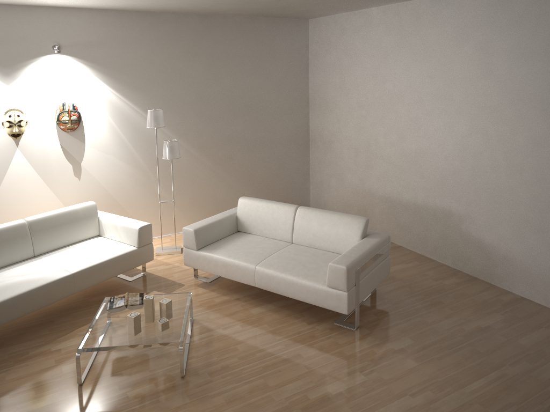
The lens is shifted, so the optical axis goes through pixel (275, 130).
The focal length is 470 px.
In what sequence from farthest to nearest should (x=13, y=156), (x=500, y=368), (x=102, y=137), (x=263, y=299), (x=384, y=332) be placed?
1. (x=102, y=137)
2. (x=13, y=156)
3. (x=263, y=299)
4. (x=384, y=332)
5. (x=500, y=368)

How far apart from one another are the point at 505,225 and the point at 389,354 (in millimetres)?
1757

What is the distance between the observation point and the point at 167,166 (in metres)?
5.92

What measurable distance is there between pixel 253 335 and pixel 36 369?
1563mm

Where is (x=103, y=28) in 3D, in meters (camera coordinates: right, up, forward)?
(-1.96, 1.18, 5.38)

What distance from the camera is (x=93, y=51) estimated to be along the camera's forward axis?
535cm

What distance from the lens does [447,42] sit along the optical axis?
4.74m

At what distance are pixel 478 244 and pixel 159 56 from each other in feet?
13.5

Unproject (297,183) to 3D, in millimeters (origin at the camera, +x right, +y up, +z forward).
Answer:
(330, -776, 6961)

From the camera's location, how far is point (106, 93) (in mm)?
5468

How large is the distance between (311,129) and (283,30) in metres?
1.49

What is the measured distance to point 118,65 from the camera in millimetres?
5506

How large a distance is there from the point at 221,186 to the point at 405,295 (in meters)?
2.89

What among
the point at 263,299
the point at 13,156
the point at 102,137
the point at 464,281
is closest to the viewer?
the point at 263,299

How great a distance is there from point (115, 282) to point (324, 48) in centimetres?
394

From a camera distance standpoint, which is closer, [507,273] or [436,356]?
[436,356]

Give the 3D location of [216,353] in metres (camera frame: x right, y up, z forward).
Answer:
(-0.43, -1.65, 3.47)

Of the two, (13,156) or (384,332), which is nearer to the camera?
(384,332)

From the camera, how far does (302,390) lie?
120 inches

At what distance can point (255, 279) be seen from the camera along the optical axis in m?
4.10

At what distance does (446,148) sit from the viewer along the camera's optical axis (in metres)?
4.86

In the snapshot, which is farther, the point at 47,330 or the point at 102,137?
the point at 102,137

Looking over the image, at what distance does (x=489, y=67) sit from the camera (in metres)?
4.36
